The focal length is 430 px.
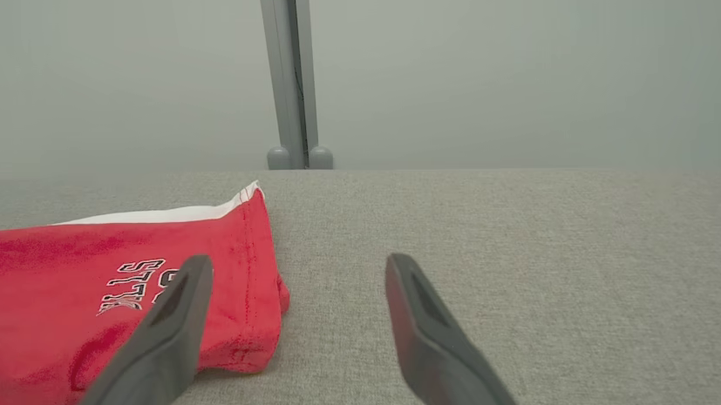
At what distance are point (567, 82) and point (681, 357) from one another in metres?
0.51

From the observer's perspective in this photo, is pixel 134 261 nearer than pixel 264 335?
No

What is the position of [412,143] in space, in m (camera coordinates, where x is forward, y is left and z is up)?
(0.714, -0.080, 0.093)

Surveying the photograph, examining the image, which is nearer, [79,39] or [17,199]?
[17,199]

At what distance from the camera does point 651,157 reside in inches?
27.83

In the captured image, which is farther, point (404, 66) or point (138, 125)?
point (138, 125)

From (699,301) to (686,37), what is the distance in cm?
50.6

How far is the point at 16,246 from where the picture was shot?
0.24 m

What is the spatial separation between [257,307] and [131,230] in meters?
0.12

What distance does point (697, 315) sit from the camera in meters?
0.24

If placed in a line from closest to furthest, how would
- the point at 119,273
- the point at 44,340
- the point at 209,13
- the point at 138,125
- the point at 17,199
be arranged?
1. the point at 44,340
2. the point at 119,273
3. the point at 17,199
4. the point at 209,13
5. the point at 138,125

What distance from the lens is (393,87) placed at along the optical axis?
0.67m

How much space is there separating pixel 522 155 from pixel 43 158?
2.801 feet

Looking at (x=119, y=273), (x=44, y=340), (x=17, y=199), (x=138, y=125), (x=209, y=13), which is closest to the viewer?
(x=44, y=340)

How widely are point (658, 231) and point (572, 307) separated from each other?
0.358ft

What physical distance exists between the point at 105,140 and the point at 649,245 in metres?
0.78

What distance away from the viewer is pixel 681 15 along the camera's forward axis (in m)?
0.60

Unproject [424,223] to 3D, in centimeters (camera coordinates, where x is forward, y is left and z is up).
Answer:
(31.1, -4.3, -1.5)

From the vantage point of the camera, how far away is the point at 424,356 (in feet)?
0.28

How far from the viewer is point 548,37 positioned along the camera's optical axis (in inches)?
24.41

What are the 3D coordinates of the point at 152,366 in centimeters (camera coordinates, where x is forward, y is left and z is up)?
(6.8, 3.5, -2.8)

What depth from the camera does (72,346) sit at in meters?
0.17

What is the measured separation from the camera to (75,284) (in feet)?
0.75
